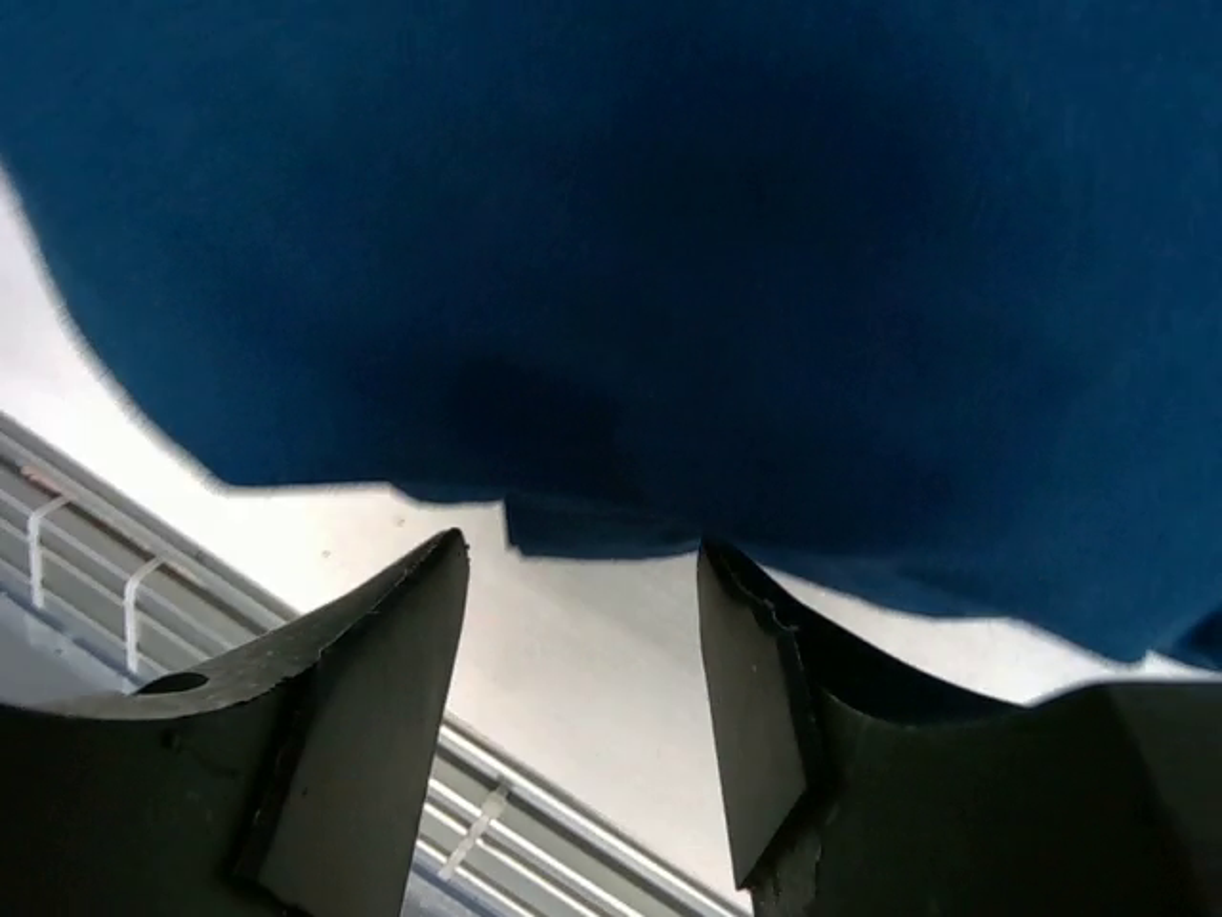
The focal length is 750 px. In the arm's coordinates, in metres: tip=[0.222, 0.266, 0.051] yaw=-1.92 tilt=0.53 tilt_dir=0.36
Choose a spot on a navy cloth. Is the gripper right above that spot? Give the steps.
Navy cloth: pixel (837, 287)
Spot straight below the gripper: (579, 553)
Error right in the image ≈ 0.045 m
Error up in the image ≈ 0.067 m
Image right, in the arm's axes = (cos(yaw), sin(yaw)) = (cos(-1.92), sin(-1.92)) = (-0.342, -0.940)
Image up, in the arm's axes = (-sin(yaw), cos(yaw)) = (0.940, -0.342)
Move = error right × image right + error up × image up = 0.045 × (-0.342, -0.940) + 0.067 × (0.940, -0.342) = (0.048, -0.065) m
New position = tip + move = (0.222, 0.266) + (0.048, -0.065) = (0.270, 0.201) m
Distance to move = √(0.048² + (-0.065)²) = 0.081 m
Lined up (within 0.02 m)? 0.081 ≥ 0.02, so no
